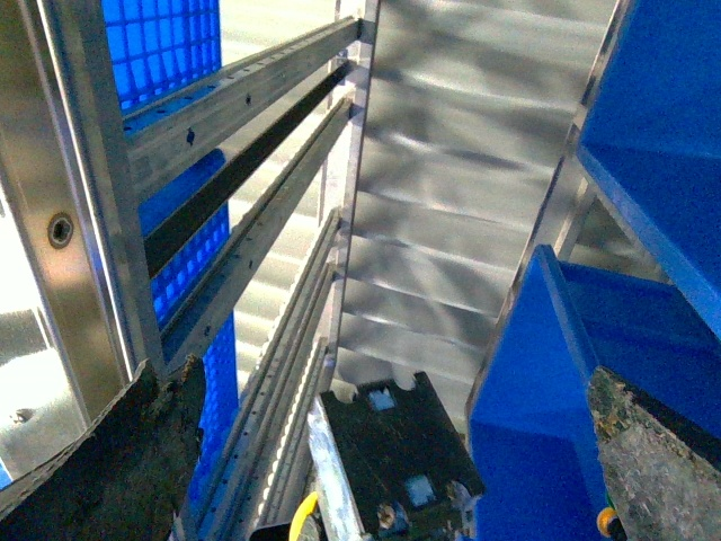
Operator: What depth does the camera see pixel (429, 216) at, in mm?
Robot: About 1054 mm.
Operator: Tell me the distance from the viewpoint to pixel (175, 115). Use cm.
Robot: About 25.4 cm.
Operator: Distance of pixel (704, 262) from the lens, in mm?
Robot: I'd say 246 mm.
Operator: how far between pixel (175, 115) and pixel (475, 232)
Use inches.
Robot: Roughly 34.6 in in a straight line.
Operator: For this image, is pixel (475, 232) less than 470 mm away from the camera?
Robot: no
